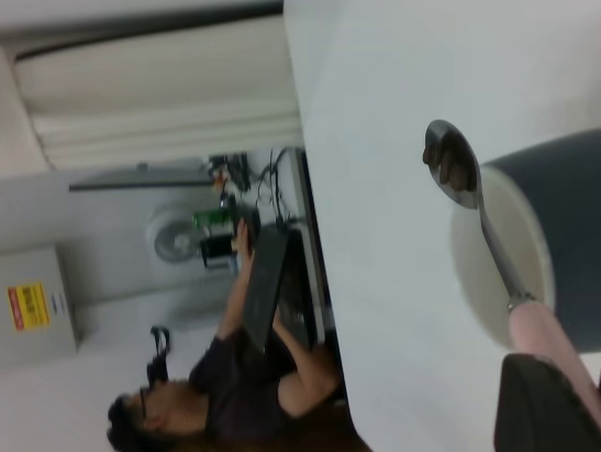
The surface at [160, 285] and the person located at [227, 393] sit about 105.7 centimetres from each other.
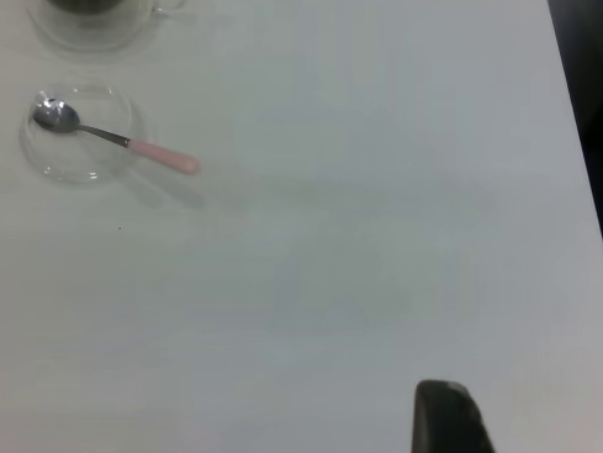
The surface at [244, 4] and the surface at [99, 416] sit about 35.2 centimetres from each other.
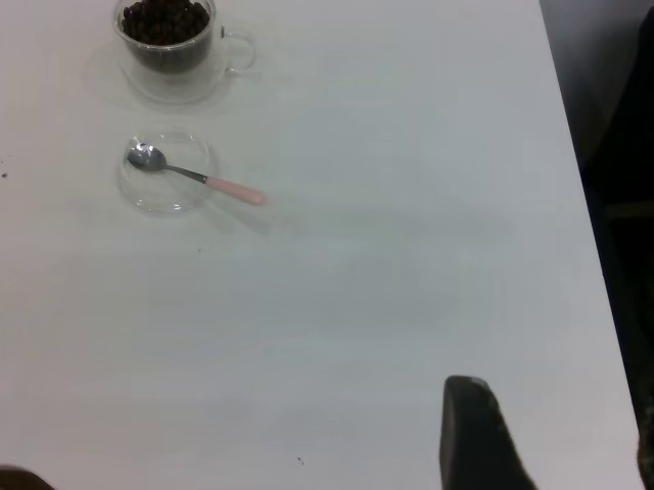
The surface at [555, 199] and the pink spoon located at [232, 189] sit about 28.8 centimetres from each other.
